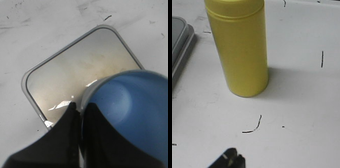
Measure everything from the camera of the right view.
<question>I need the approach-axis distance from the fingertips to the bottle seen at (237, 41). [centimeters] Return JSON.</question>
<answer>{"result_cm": 18.5}</answer>
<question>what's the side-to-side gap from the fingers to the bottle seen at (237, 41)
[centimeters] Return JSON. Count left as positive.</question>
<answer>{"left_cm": 6.6}</answer>
